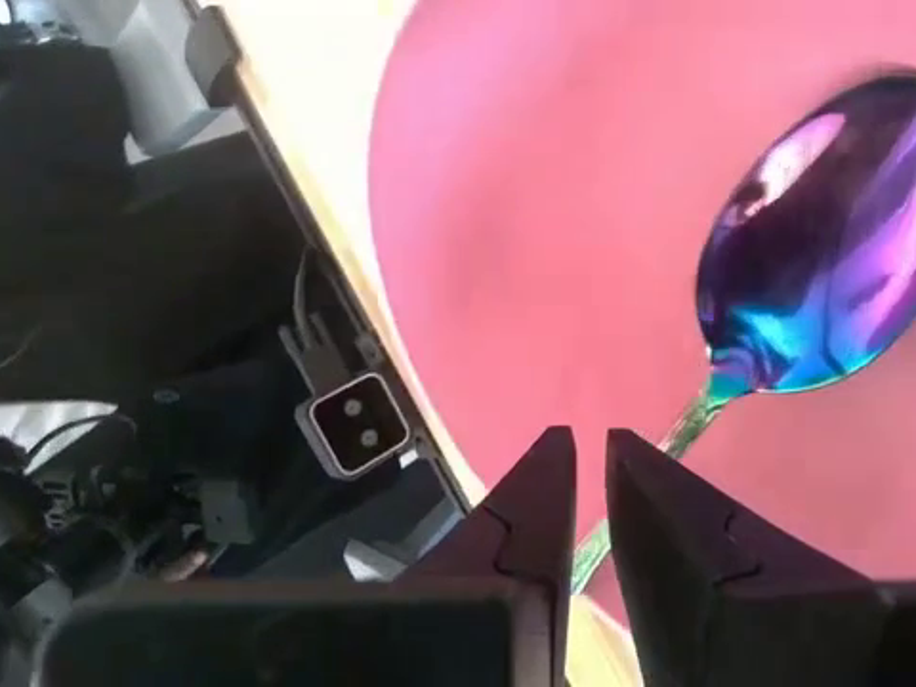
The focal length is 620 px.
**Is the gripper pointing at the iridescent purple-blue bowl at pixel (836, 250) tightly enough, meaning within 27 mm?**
Nope

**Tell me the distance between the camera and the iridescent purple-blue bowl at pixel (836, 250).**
Its depth is about 112 mm.

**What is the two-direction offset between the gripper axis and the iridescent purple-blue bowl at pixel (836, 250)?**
Shift 45 mm right and 33 mm up.

